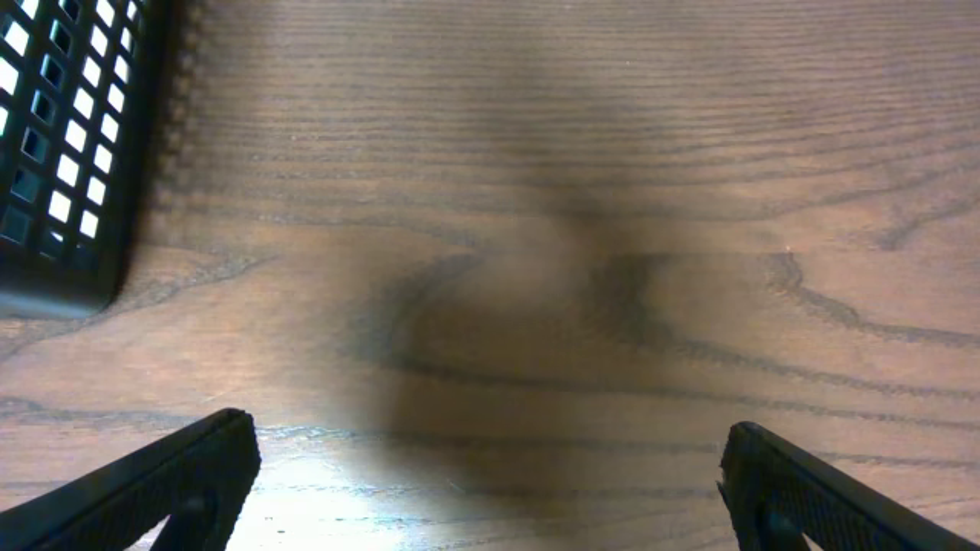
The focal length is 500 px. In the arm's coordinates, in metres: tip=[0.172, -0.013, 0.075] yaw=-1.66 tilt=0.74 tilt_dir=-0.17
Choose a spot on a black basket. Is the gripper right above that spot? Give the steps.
Black basket: at (83, 48)
Going straight down, the gripper lands at: (467, 444)
Offset right in the picture: about -0.131 m
Offset up in the picture: about 0.125 m
Picture right, in the arm's axes = (cos(yaw), sin(yaw)) = (cos(-1.66), sin(-1.66)) = (-0.089, -0.996)
Picture up, in the arm's axes = (-sin(yaw), cos(yaw)) = (0.996, -0.089)
Move = offset right * picture right + offset up * picture up = -0.131 * (-0.089, -0.996) + 0.125 * (0.996, -0.089) = (0.136, 0.119) m
Goal = tip + move = (0.172, -0.013) + (0.136, 0.119) = (0.308, 0.106) m
Distance to move = sqrt(0.136^2 + 0.119^2) = 0.181 m
Lined up (within 0.02 m)? 0.181 >= 0.02, so no
